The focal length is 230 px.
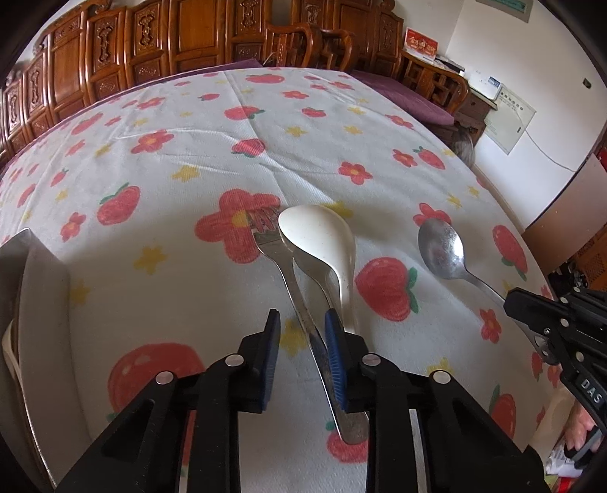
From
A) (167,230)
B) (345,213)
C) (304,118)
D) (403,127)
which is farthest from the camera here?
(403,127)

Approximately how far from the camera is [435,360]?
13.3cm

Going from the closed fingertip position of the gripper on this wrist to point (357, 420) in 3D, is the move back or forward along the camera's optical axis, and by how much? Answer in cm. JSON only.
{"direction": "back", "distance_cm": 2.3}

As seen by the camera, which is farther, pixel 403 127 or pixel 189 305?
pixel 403 127

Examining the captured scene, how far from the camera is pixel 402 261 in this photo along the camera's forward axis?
173mm

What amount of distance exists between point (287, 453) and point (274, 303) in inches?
3.63

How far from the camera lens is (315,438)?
0.333 ft

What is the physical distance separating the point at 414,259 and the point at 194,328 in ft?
0.556

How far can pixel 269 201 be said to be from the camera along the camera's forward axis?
0.183m

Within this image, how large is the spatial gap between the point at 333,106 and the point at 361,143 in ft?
0.386

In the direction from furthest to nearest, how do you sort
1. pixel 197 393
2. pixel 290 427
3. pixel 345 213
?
pixel 345 213 → pixel 290 427 → pixel 197 393

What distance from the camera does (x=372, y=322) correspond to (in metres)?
0.143

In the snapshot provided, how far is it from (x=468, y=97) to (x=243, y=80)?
1045 mm

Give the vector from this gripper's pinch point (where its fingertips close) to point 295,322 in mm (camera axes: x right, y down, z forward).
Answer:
(-4, 4, 6)

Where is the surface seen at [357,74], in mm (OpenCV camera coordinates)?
(254, -859, 820)

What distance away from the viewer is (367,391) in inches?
2.58

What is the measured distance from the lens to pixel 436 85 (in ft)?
2.693

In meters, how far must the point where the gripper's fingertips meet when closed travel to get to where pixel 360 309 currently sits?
0.041

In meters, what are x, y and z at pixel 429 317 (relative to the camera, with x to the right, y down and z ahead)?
(0.093, 0.044, 0.150)

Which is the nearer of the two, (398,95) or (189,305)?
(189,305)

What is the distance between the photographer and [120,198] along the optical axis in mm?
164

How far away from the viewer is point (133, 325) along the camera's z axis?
4.55 inches

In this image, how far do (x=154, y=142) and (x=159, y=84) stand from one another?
31.5cm

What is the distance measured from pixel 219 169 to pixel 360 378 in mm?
201

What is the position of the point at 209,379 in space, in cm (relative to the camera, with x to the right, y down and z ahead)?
(-3.1, 4.0, 6.4)

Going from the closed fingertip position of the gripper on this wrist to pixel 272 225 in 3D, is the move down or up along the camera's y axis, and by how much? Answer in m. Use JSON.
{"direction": "up", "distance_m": 0.059}

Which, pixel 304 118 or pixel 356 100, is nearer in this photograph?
pixel 304 118
